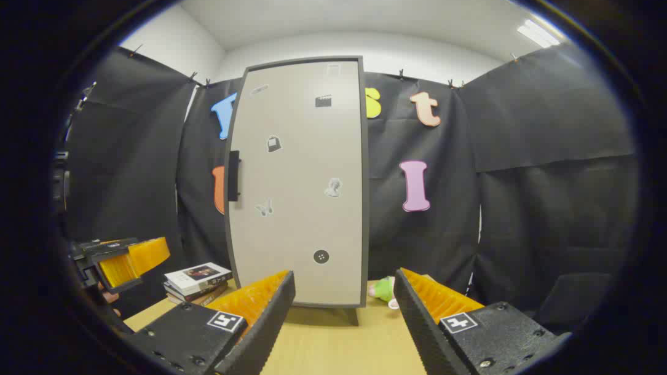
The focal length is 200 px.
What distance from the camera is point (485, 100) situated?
2.553 ft

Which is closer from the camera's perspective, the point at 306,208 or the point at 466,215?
the point at 306,208

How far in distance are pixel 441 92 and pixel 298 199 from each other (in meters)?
1.140

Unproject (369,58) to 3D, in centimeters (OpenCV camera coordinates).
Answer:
(21.2, -93.5, 97.9)

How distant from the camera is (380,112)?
0.969 m

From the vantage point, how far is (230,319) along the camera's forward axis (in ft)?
0.192

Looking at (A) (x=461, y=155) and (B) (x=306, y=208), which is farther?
(A) (x=461, y=155)

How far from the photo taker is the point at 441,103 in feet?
3.135

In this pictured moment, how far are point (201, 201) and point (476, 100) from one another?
1.694 metres

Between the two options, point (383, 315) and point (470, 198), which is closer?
point (383, 315)

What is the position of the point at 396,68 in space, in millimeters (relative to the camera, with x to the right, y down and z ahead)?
(378, -851, 975)

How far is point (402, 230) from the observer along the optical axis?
97.1cm

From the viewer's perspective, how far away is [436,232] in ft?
3.180

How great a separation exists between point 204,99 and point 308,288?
1.242 metres

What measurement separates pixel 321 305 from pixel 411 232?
683mm

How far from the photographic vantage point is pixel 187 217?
86.5 centimetres

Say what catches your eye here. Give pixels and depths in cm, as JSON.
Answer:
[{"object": "rigid cabinet door", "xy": [300, 180], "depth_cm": 47.6}]

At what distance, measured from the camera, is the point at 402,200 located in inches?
38.04
